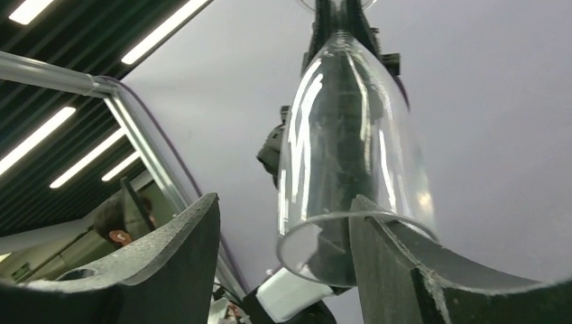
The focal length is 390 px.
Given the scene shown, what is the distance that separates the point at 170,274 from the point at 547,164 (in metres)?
0.765

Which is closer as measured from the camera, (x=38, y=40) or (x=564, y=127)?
(x=564, y=127)

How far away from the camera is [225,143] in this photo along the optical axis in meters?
0.801

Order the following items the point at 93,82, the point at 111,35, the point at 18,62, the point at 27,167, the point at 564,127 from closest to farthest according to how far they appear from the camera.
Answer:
the point at 18,62, the point at 564,127, the point at 93,82, the point at 111,35, the point at 27,167

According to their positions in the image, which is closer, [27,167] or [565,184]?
[565,184]

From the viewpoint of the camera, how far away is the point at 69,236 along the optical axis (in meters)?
4.399

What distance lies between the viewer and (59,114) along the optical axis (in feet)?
9.140

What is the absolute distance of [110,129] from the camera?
135.42 inches

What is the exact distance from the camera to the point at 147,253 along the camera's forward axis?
8.9 cm

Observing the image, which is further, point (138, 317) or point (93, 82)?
point (93, 82)

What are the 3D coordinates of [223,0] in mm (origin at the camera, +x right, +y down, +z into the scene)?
(-127, -329, 787)

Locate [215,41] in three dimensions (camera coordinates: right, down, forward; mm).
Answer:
(-145, -246, 795)

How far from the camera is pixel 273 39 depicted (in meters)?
0.767

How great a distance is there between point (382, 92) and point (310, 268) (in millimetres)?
77

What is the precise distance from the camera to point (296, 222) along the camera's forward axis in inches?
5.27

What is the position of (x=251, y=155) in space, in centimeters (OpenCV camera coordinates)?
(-7.0, -1.3, 79.0)

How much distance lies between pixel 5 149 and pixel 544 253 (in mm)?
3226

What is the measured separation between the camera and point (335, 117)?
0.496 feet

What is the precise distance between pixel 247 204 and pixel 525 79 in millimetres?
564

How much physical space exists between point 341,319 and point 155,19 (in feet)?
7.671

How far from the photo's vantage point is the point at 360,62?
0.174m

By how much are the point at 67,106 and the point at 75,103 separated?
0.059 m

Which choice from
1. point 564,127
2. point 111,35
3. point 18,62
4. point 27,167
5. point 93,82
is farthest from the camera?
point 27,167
